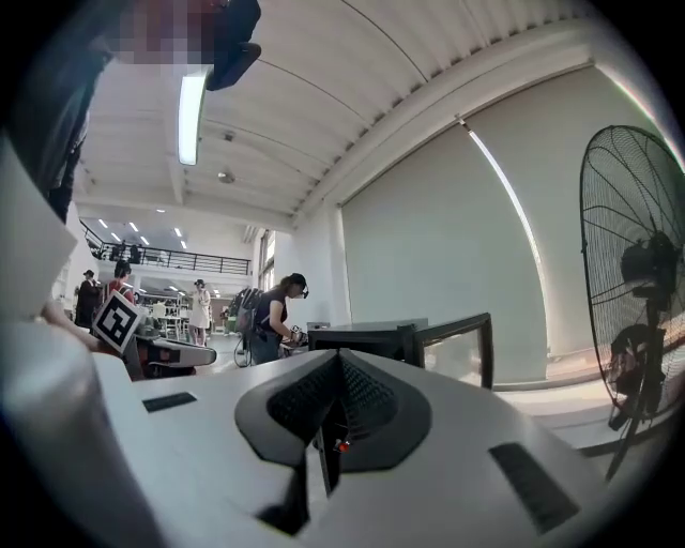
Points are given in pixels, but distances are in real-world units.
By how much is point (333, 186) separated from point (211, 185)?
1.880 m

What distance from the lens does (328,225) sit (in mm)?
2118

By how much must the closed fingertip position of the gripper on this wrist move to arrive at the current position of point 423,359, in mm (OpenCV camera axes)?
(194, 151, 217)

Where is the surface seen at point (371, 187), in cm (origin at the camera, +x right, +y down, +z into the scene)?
(35.6, -101.8, 182.1)

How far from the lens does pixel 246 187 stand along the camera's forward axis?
2112 mm

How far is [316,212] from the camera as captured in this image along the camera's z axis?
243.4 cm

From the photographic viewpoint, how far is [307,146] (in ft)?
5.329

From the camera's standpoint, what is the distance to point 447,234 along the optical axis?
1.119 meters

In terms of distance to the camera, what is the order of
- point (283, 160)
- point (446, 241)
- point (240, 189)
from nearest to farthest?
point (446, 241) < point (283, 160) < point (240, 189)

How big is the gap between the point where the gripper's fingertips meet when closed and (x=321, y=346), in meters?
0.517

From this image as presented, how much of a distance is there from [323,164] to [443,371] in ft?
7.848

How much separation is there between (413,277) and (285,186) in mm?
2231

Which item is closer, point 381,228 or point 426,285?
point 426,285

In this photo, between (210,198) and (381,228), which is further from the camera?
(210,198)

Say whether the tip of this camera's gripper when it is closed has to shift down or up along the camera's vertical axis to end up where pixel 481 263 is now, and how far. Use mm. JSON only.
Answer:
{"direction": "up", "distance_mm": 104}

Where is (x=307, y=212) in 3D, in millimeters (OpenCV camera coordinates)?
(-605, -1014, 2653)

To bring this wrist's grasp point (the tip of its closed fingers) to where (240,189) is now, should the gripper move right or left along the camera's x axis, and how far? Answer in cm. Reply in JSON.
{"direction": "left", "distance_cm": 160.2}

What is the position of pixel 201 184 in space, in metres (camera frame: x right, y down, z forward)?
(-2.126, -1.307, 1.787)

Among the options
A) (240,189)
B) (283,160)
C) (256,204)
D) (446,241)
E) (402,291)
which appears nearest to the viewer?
(446,241)

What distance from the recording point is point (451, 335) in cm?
38.2

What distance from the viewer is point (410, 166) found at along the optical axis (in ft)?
4.607

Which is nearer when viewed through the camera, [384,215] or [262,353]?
[262,353]

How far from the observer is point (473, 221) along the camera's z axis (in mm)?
963

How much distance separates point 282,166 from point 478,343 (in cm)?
254.2

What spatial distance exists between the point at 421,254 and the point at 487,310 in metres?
0.678

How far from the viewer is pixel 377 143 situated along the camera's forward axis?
1473mm

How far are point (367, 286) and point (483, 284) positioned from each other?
1.099 meters
